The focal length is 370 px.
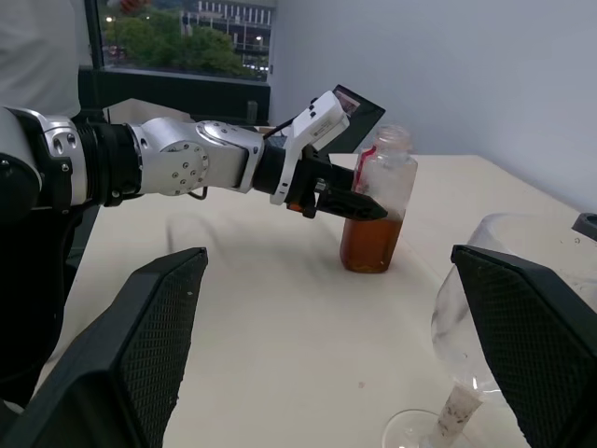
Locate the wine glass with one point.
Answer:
(456, 334)

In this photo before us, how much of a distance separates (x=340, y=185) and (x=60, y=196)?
0.250 metres

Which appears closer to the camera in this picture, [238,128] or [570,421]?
[570,421]

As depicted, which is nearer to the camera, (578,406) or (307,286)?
(578,406)

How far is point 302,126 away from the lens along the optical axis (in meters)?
0.355

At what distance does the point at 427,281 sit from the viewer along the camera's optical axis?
1.363ft

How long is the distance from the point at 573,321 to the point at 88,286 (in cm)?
37.8

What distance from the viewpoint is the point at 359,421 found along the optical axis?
0.866 feet

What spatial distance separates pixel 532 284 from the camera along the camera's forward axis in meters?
0.072

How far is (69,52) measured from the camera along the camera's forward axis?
698 millimetres

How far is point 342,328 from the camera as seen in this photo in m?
0.342

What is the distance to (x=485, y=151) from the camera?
2.754ft

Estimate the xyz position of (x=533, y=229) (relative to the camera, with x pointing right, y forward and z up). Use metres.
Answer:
(0.131, 0.199, -0.002)

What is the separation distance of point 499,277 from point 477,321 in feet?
0.052

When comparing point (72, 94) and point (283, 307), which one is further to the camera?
point (72, 94)

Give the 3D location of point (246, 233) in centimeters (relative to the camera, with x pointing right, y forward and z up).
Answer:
(-5.9, 46.0, -1.1)

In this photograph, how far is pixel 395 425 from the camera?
26.3 cm

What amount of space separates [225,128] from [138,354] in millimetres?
325
